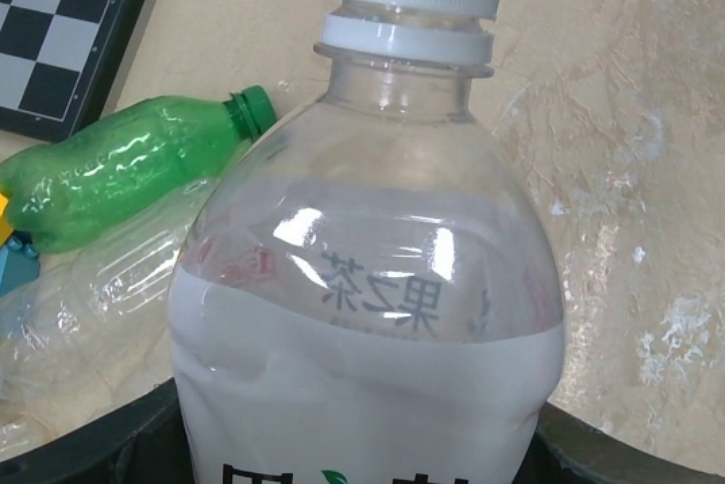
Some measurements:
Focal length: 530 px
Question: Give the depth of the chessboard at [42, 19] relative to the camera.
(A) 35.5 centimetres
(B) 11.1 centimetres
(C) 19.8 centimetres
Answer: A

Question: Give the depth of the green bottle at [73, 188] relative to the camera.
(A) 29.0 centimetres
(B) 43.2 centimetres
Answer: A

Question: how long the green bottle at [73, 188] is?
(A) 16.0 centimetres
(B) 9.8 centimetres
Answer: A

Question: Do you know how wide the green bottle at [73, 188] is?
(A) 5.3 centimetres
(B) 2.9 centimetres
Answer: A

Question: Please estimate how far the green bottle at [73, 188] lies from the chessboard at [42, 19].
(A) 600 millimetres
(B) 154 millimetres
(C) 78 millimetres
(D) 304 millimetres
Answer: B

